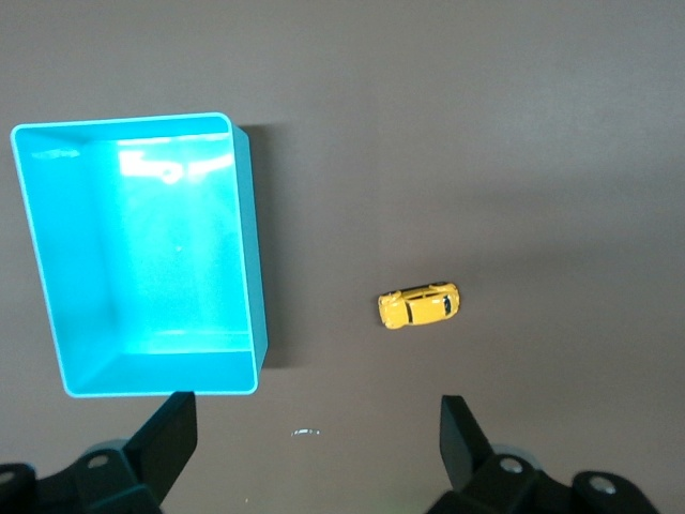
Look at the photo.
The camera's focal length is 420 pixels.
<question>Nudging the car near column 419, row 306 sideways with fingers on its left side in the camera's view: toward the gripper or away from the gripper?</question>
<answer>Away from the gripper.</answer>
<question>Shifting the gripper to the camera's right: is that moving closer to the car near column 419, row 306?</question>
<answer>Yes.</answer>
